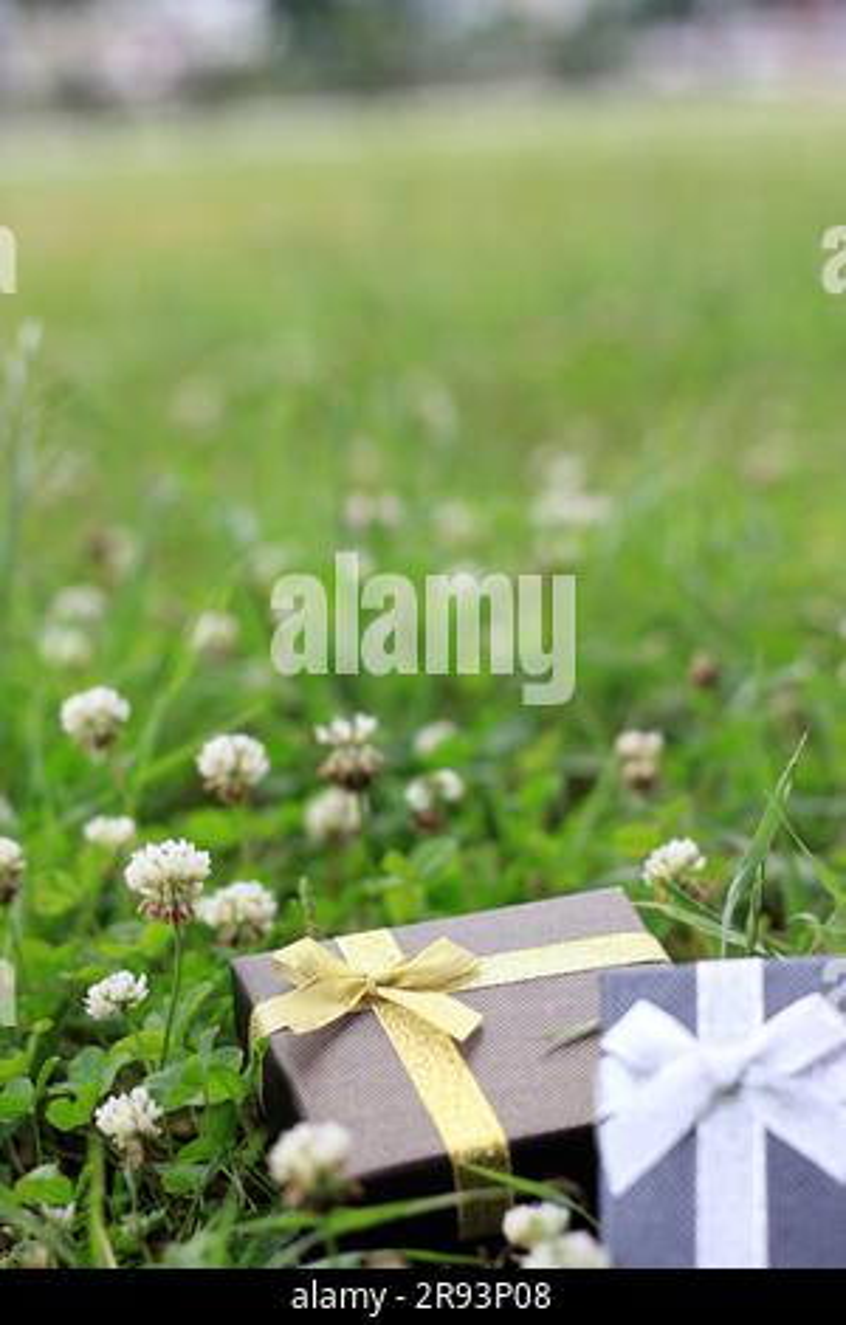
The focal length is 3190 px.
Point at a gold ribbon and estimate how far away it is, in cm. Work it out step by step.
Position in the image: (435, 1024)
Edges: (274, 962), (664, 959)
Size in pixels = sqrt((664 - 274)^2 + (962 - 959)^2) = 390 px
Real size: about 8.4 cm
Depth = focal length * real size / size in pixels = 3190 * 8.4 / 390 = 68.7 cm
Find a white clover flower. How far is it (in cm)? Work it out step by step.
Position in the image: (167, 880)
Edges: (150, 917), (184, 841)
Size in pixels = sqrt((184 - 150)^2 + (917 - 841)^2) = 83 px
Real size: about 1.9 cm
Depth = focal length * real size / size in pixels = 3190 * 1.9 / 83 = 73.0 cm
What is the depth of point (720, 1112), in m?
0.64
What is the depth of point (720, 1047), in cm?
64.5
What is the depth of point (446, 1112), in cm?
65.7
